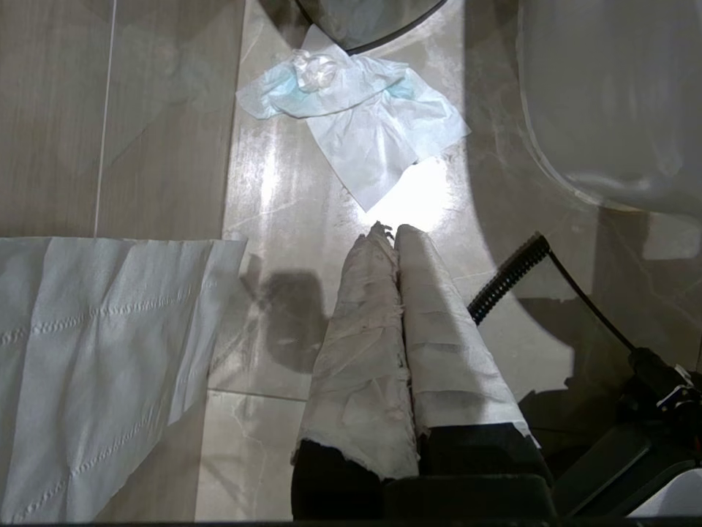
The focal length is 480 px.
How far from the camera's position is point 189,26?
0.42 meters

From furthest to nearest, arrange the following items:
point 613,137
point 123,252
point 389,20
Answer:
1. point 389,20
2. point 613,137
3. point 123,252

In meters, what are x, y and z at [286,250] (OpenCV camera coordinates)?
(-0.080, -0.016, 0.588)

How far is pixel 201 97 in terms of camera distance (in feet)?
1.54

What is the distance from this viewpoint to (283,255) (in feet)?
1.93

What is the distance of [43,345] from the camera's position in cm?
12.2

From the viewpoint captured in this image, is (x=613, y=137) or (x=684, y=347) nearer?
(x=613, y=137)

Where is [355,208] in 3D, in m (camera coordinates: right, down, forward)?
(0.005, -0.067, 0.585)

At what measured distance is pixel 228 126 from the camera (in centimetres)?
57.0

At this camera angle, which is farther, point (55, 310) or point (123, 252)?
point (123, 252)

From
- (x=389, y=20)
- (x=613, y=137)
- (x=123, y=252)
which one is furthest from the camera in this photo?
(x=389, y=20)

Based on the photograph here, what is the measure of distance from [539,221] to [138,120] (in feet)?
1.51

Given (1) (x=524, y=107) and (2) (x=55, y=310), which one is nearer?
(2) (x=55, y=310)

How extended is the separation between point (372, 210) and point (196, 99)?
0.24 m

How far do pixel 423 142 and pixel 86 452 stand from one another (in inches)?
20.10

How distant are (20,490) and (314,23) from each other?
55.2 cm

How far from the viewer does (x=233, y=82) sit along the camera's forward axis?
1.877 ft

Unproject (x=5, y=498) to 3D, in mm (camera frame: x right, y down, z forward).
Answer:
(-88, 60, 117)

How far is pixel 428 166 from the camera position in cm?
58.6

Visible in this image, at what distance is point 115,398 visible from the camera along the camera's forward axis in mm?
166

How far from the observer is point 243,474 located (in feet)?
1.95

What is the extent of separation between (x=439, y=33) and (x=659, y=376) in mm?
455

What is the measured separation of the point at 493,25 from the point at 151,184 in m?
0.46
